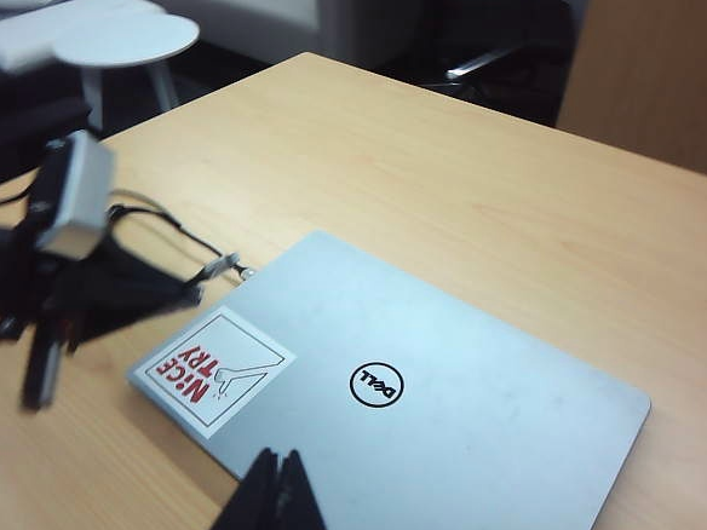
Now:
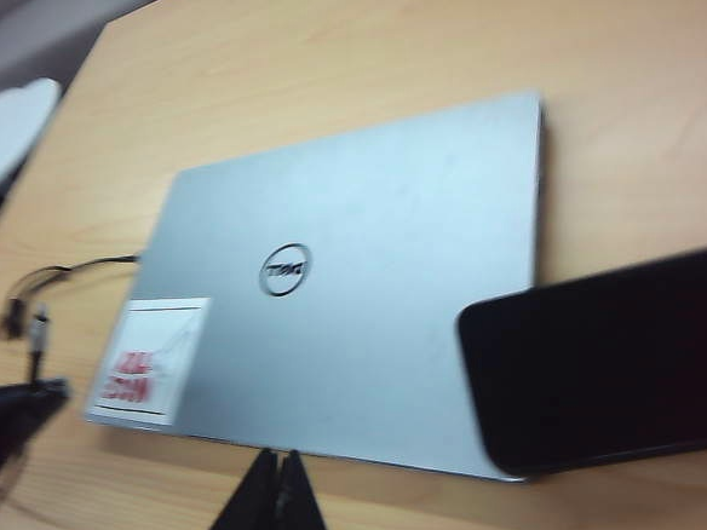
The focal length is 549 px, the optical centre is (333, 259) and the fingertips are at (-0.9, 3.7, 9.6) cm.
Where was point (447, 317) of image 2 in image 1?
[499, 528]
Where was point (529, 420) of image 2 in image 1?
out of view
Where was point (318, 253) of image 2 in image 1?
[410, 391]
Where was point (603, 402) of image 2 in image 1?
out of view
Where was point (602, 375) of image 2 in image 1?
out of view
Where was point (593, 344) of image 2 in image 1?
out of view
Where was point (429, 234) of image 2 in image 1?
[513, 448]
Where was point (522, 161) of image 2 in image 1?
[615, 446]
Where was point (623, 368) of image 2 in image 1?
out of view
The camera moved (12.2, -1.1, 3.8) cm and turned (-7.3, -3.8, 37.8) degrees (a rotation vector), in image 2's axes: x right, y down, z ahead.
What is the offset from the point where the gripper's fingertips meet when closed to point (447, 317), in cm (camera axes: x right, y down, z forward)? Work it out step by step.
In image 1: (499, 528)
Lens distortion: small
With the camera's turn undone = (499, 528) rotated by (7.3, 3.8, -37.8) degrees = (639, 292)
Shift in x = 639 − 447 = 192 px
Pixels from centre = 639 − 333 = 306 px
Depth = (focal length × move right − pixels from centre × move ahead) ÷ shift = (549 × 12.2 − 306 × 3.8) ÷ 192 = (6697.8 − 1162.8) ÷ 192 = 5535 ÷ 192 = 28.8 cm
Right of the camera = (x − centre x) × depth ÷ focal length = (447 − 333) × 28.8 ÷ 549 = 6.0 cm
Down from the camera = (y − centre y) × depth ÷ focal length = (317 − 259) × 28.8 ÷ 549 = 3.0 cm
From the fingertips = (right, down, depth) − fingertips = (6.0, 3.0, 28.8) − (-0.9, 3.7, 9.6) = (6.9, -0.7, 19.2) cm
Between the fingers? no
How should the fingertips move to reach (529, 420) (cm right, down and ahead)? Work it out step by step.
In image 1: out of view, so can't triangulate
Depth by eye ≈ 23.2 cm
Right of the camera = (x − centre x) × depth ÷ focal length = (529 − 333) × 23.2 ÷ 549 = 8.3 cm
Down from the camera = (y − centre y) × depth ÷ focal length = (420 − 259) × 23.2 ÷ 549 = 6.8 cm
From the fingertips = (right, down, depth) − fingertips = (8.3, 6.8, 23.2) − (-0.9, 3.7, 9.6) = (9.2, 3.1, 13.6) cm
Between the fingers? no
